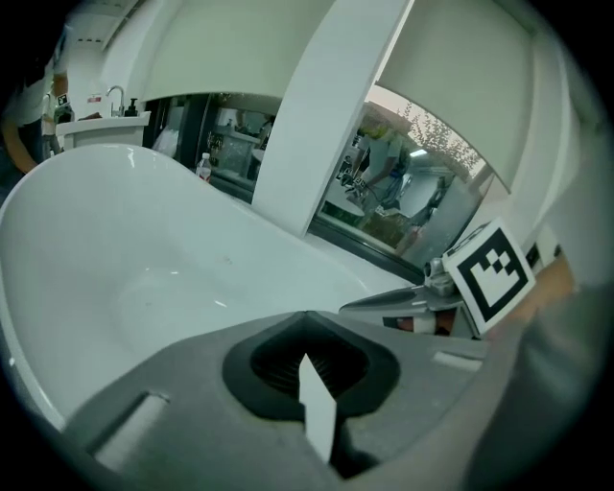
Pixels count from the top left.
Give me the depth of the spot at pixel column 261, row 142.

I'd say 77.4 centimeters.

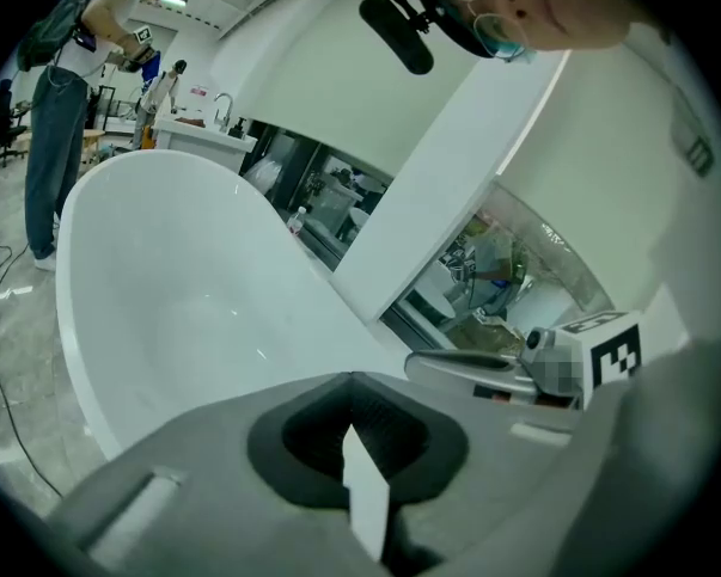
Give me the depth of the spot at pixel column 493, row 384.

I'd say 10.1 centimeters.

